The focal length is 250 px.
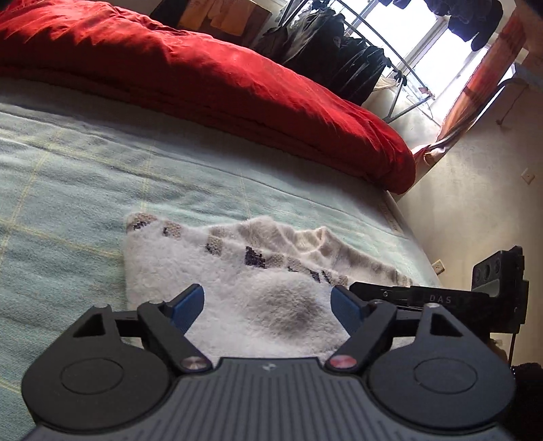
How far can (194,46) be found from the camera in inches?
18.77

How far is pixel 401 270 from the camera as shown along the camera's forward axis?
0.562m

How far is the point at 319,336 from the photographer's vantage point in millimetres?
266

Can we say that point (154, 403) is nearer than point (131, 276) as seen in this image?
Yes

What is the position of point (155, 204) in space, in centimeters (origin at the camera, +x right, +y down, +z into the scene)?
(-14.5, -3.2, 29.9)

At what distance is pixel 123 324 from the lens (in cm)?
8.1

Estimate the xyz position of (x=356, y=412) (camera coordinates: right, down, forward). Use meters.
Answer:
(0.018, 0.038, 0.040)

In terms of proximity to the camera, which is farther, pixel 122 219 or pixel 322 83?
pixel 322 83

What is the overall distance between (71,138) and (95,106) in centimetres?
11.5

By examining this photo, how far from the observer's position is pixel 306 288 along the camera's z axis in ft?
0.970

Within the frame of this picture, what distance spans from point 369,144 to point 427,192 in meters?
1.359

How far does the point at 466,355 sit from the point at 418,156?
2.224 meters

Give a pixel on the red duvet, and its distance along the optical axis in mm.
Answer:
(204, 85), 449 mm

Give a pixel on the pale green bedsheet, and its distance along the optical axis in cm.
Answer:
(85, 176), 25.2 cm

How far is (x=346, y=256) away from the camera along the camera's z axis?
41.9 centimetres

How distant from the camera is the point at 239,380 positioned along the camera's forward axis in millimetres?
51

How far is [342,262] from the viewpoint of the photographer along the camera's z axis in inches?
15.91

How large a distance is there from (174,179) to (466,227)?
6.086 ft

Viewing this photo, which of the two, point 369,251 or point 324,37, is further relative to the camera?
point 324,37
